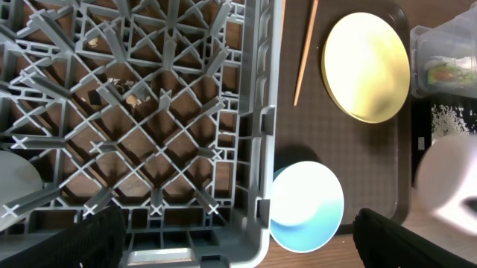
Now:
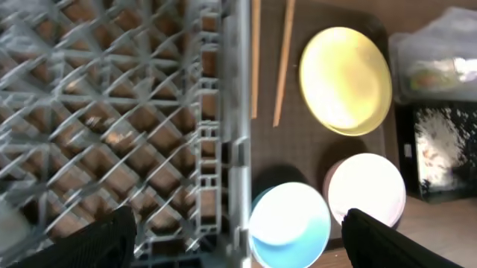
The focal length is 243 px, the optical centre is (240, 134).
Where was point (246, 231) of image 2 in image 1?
[267, 201]
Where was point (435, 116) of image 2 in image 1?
[448, 113]
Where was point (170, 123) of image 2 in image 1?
[190, 91]
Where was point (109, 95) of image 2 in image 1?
[131, 56]
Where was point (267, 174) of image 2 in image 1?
[284, 152]
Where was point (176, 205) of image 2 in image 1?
[190, 175]
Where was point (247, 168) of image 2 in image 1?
[271, 138]
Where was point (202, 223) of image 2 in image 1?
[215, 196]
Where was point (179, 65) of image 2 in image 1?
[205, 33]
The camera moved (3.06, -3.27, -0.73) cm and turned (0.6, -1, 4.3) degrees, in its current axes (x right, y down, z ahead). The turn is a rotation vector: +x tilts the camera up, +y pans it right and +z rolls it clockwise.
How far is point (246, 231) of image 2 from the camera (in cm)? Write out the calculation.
Same point in image 1: (267, 201)
Lens distortion: small
With the camera's turn undone = (267, 201) rotated by (-0.6, 1, -4.3) degrees = (276, 202)
Parallax in x = 276 − 246 = 30 px
Pixels from centre = 276 − 240 = 36 px
Depth = (focal length × move right − pixels from centre × move ahead) ÷ parallax = (243 × 3.06 − 36 × (-0.73)) ÷ 30 = (743.58 − (-26.28)) ÷ 30 = 769.86 ÷ 30 = 25.7 cm
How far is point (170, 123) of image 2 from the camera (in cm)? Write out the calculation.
Same point in image 1: (190, 91)
Lens distortion: small
With the camera's turn undone = (190, 91) rotated by (-0.6, 1, -4.3) degrees = (192, 97)
Parallax in y = 97 − 123 = -26 px
Pixels from centre = 97 − 134 = -37 px
Depth = (focal length × move down − pixels from centre × move ahead) ÷ parallax = (243 × (-3.27) − (-37) × (-0.73)) ÷ (-26) = (-794.61 − 27.01) ÷ (-26) = -821.62 ÷ (-26) = 31.6 cm
